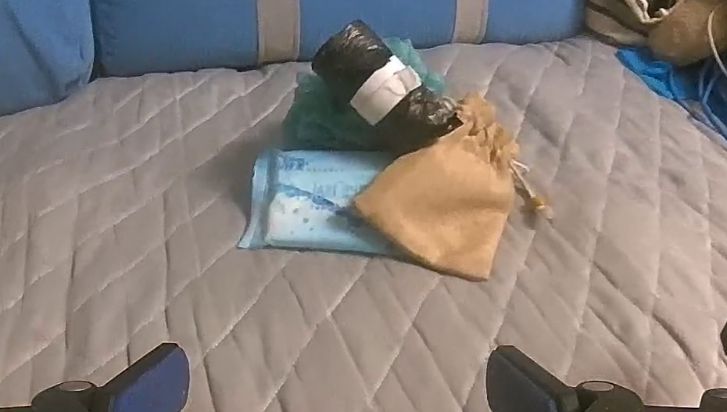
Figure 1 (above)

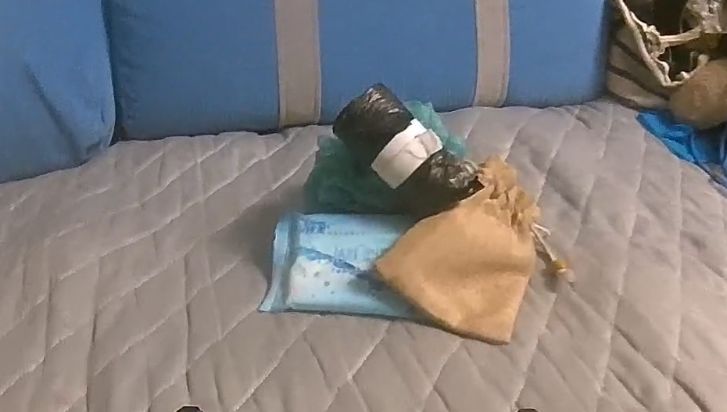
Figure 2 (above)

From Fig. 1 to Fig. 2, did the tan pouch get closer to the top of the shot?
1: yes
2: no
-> 2
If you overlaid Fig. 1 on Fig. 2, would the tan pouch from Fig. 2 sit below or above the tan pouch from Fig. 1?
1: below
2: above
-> 1
